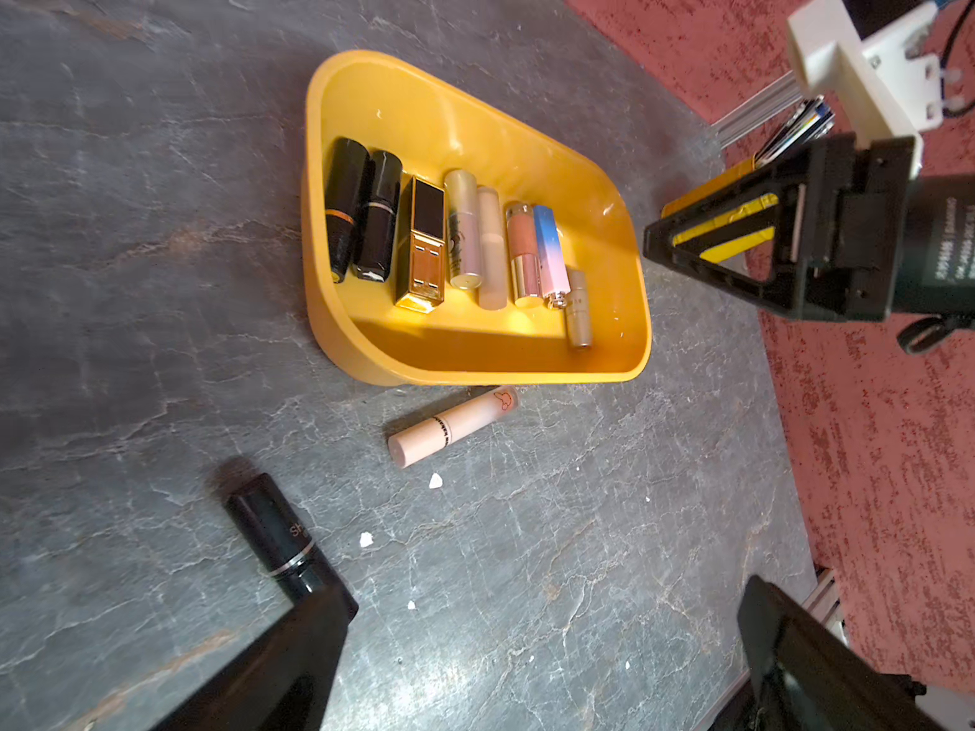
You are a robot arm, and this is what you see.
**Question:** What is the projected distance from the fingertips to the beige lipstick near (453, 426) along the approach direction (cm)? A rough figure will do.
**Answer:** 15 cm.

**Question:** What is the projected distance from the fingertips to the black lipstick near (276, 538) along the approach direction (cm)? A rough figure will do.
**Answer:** 7 cm.

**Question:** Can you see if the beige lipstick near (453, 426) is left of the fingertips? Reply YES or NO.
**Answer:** YES.

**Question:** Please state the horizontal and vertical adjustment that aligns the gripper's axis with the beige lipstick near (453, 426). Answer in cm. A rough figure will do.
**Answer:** Left: 5 cm, down: 5 cm.

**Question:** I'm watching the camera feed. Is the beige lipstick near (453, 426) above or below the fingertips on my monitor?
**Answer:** Above.

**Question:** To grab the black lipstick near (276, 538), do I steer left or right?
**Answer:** Left.

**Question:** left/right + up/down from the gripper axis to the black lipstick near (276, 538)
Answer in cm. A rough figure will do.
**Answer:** Left: 12 cm, down: 6 cm.

